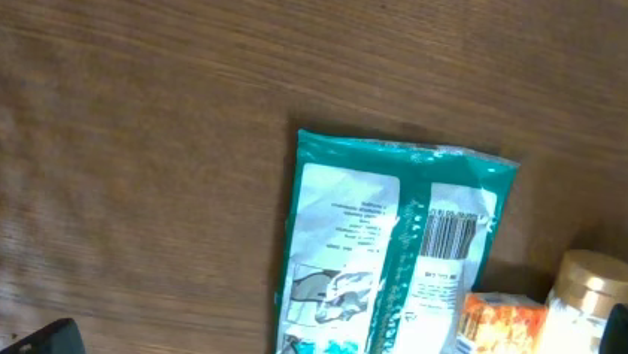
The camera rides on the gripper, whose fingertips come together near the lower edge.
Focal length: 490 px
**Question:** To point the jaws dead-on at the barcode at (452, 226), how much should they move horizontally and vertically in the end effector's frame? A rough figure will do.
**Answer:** 75 millimeters right; 91 millimeters down

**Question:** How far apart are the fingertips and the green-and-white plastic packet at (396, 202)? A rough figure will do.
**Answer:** 203 millimeters

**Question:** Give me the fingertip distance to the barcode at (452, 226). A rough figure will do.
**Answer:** 222 millimeters

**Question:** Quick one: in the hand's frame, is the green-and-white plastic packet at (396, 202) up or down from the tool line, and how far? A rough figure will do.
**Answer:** 72 millimeters down

